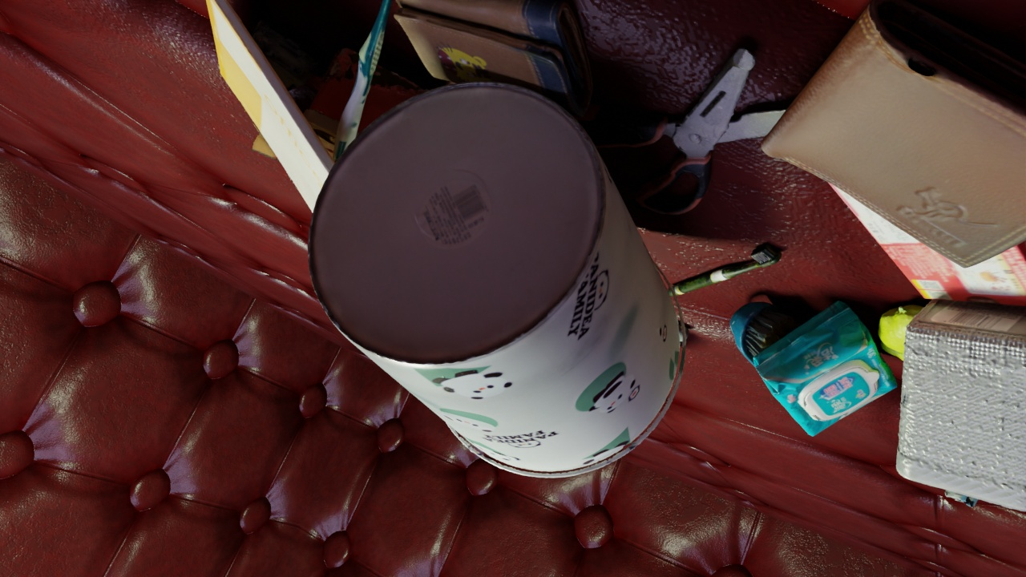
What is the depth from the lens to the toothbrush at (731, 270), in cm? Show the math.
Opposite edges: (671, 287), (782, 249)
True size parallel to the image plane ≈ 10.5 cm
Apparent size = √((782 − 671)² + (287 − 249)²) = 117 px
Focal length ≈ 740 px
Depth = focal length × true size / apparent size = 740 × 10.5 / 117 = 66.4 cm
